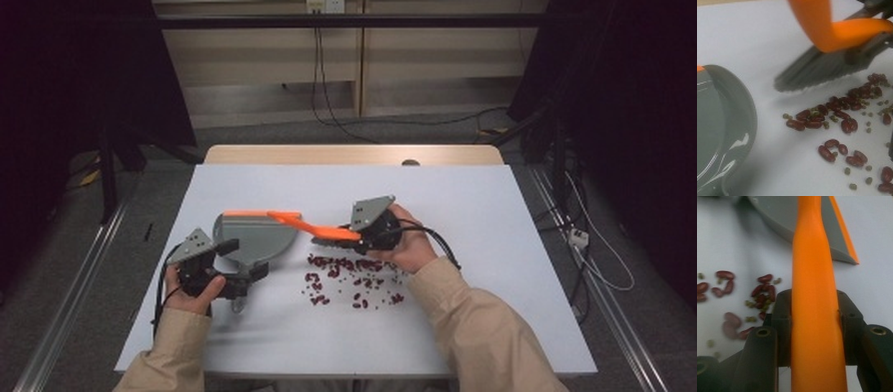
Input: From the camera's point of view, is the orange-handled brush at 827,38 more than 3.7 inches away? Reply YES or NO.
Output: YES
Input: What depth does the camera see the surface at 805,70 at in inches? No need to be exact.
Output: 9 inches
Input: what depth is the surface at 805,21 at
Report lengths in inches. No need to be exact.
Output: 6 inches
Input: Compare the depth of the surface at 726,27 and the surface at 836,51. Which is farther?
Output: The surface at 726,27
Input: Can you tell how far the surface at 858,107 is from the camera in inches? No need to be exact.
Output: 11 inches
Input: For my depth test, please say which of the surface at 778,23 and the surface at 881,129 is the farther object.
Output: The surface at 778,23
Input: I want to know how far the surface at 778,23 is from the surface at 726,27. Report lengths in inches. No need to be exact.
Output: 4 inches
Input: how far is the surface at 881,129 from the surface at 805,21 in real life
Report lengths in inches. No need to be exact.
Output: 6 inches
